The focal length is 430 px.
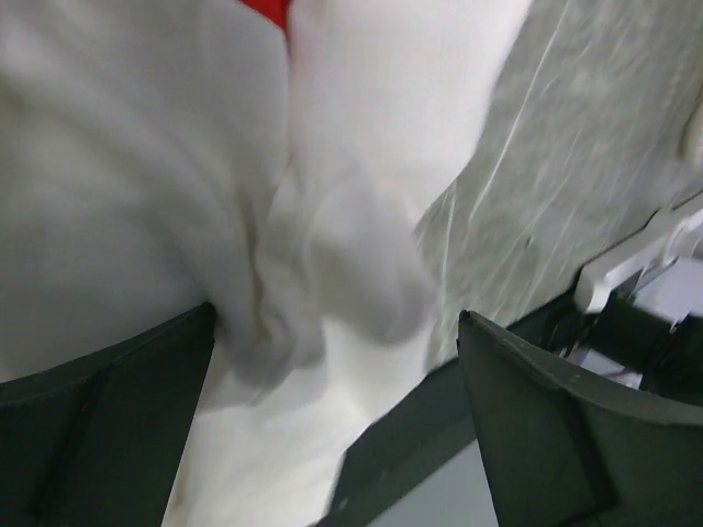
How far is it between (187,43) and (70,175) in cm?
4.6

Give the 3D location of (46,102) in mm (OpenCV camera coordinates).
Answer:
(-71, -38, 100)

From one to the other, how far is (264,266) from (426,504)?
321 millimetres

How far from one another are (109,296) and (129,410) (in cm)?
4.8

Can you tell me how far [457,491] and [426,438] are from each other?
0.154m

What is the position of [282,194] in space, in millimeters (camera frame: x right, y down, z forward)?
(-24, -26, 155)

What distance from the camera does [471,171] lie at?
21.7cm

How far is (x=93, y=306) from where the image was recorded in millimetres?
128

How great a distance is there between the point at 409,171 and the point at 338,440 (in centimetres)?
13.8

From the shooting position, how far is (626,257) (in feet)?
1.301

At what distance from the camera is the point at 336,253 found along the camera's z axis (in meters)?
0.170

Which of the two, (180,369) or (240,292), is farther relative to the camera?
(240,292)

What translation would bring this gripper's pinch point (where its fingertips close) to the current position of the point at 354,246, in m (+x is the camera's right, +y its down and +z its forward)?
(0.008, -0.026, 0.021)

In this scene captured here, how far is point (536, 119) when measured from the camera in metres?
0.234

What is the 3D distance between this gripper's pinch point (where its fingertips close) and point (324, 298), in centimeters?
3.2

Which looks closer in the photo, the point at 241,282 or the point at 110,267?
the point at 110,267

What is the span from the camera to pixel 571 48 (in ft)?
0.748

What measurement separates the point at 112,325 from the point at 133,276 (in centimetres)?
1.7

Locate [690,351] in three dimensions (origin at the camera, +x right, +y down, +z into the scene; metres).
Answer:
(0.283, 0.071, 0.353)

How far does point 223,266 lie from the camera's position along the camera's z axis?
5.85 inches

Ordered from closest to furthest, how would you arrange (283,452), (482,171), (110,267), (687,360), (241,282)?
(110,267), (241,282), (283,452), (482,171), (687,360)

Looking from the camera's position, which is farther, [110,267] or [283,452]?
[283,452]

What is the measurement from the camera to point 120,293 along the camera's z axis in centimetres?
13.1

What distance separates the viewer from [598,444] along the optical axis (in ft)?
0.208

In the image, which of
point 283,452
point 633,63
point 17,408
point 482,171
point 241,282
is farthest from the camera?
point 633,63

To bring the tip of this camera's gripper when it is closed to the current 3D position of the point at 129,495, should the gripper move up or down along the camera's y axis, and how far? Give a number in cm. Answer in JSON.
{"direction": "down", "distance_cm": 3.4}

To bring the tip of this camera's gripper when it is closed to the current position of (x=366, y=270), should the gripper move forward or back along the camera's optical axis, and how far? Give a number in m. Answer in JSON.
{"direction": "forward", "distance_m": 0.028}
